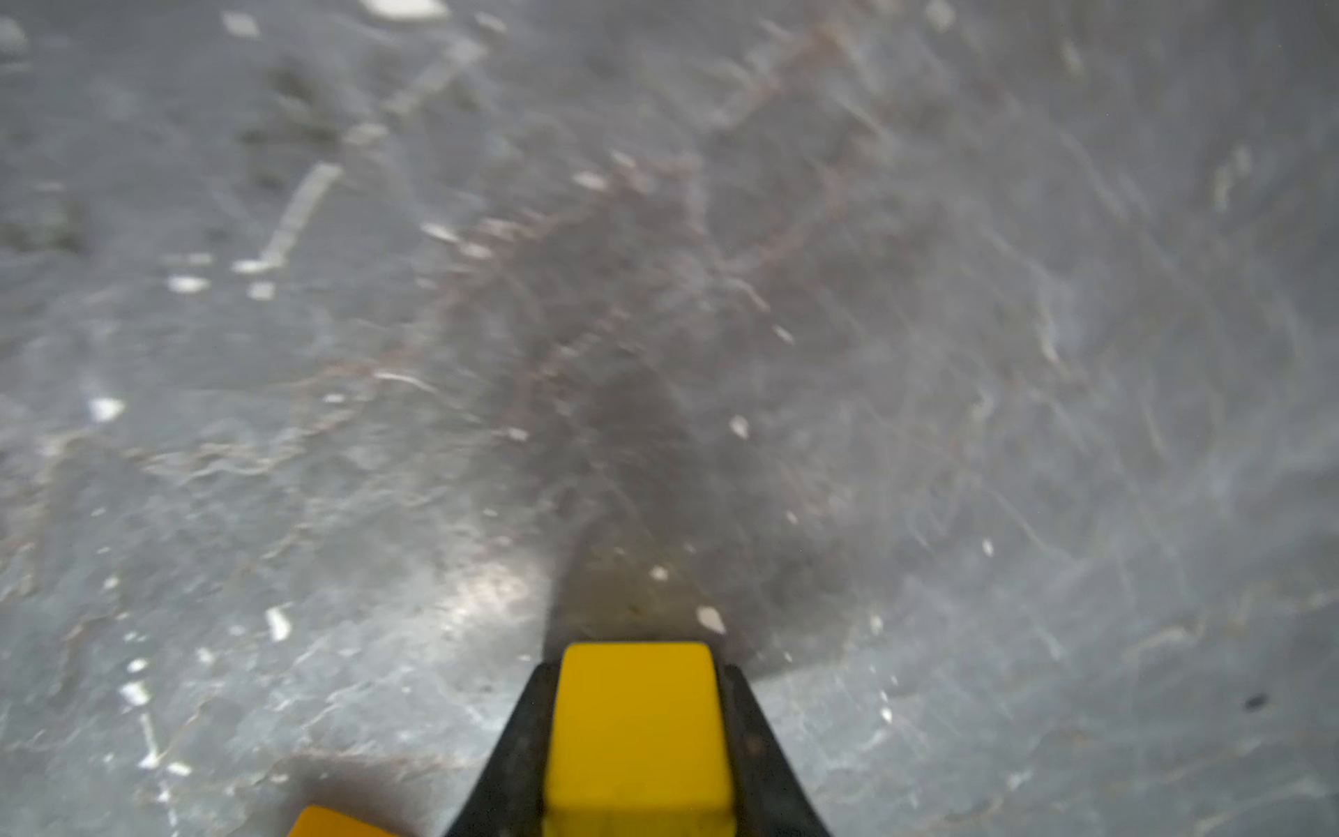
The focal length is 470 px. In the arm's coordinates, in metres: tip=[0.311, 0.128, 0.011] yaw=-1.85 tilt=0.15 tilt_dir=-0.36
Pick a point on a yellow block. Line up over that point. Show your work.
Yellow block: pixel (639, 762)
Going straight down, the gripper lands at: (652, 674)
Gap right in the picture ≈ -0.002 m
Gap up in the picture ≈ 0.008 m, ignoring height (the point only appears below the landing spot because of the viewpoint)
Picture right, in the arm's axes = (cos(yaw), sin(yaw)) = (cos(-1.85), sin(-1.85)) = (-0.276, -0.961)
Picture up, in the arm's axes = (-sin(yaw), cos(yaw)) = (0.961, -0.276)
Move = gap right · picture right + gap up · picture up = -0.002 · (-0.276, -0.961) + 0.008 · (0.961, -0.276) = (0.008, 0.000) m
Goal = tip + move = (0.311, 0.128) + (0.008, 0.000) = (0.319, 0.128) m
Length of the move = √(0.008² + 0.000²) = 0.008 m
Already lined up (within 0.02 m)? 0.008 < 0.02, so yes
